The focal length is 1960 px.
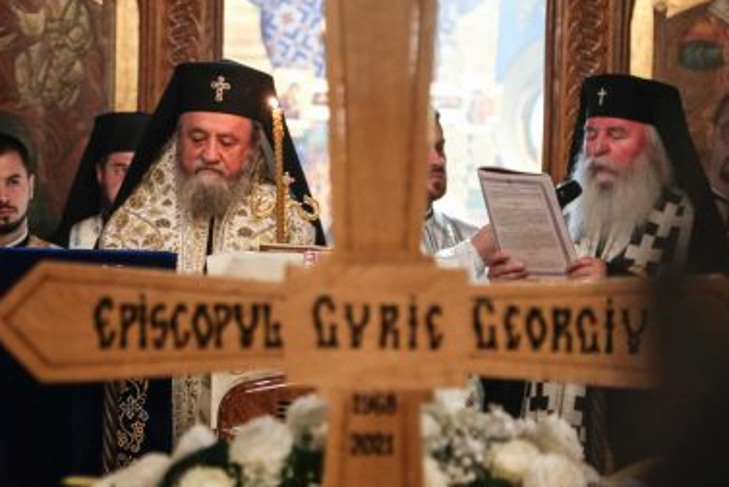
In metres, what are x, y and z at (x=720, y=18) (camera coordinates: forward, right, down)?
(9.83, 1.77, -1.12)

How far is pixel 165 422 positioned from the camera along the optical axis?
3.75m

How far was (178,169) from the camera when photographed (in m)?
5.86

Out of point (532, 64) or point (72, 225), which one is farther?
point (532, 64)

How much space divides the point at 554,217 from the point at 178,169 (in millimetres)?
1288

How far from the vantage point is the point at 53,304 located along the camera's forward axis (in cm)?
183

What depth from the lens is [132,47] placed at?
971 cm

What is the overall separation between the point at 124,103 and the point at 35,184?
593mm

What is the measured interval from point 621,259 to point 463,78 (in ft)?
14.2

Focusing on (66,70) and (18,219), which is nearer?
(18,219)

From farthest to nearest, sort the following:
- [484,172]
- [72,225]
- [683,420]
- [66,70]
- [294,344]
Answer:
[66,70] → [72,225] → [484,172] → [294,344] → [683,420]

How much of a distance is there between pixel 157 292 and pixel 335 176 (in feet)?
0.68

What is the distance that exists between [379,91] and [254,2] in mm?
8264

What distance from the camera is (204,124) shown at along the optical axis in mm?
5825

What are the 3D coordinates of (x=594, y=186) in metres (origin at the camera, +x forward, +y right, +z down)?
(6.17, 0.72, -0.18)

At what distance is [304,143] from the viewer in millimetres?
9983

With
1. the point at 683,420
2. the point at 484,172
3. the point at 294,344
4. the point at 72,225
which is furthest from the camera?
the point at 72,225

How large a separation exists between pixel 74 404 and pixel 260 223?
8.15 ft

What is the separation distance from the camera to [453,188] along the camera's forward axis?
1002 centimetres

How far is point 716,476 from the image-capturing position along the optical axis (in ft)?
3.48

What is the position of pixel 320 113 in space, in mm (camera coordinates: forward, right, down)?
(9963, -226, -664)

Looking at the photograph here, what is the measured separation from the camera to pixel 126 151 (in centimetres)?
769
